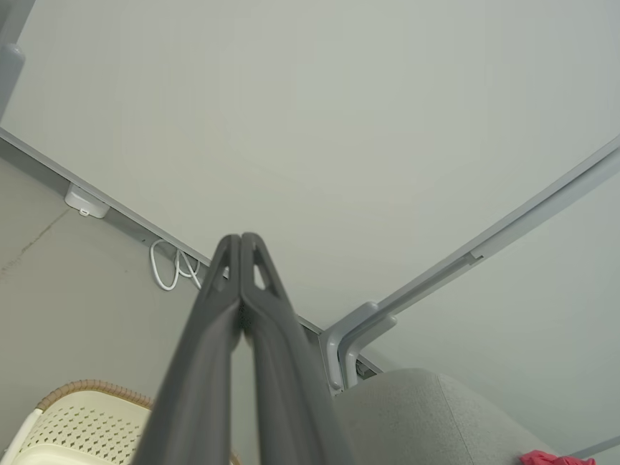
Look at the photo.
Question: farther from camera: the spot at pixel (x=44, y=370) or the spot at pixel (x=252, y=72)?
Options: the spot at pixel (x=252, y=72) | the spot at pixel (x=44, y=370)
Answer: the spot at pixel (x=252, y=72)

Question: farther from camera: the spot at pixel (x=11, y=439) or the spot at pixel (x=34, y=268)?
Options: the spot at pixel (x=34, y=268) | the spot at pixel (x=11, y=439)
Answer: the spot at pixel (x=34, y=268)

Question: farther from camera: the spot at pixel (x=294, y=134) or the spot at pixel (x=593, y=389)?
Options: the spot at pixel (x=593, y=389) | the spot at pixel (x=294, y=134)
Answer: the spot at pixel (x=593, y=389)

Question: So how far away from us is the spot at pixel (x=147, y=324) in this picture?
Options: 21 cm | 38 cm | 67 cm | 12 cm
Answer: 67 cm

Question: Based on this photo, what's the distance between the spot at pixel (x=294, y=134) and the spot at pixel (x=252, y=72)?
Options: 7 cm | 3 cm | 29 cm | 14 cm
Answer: 14 cm

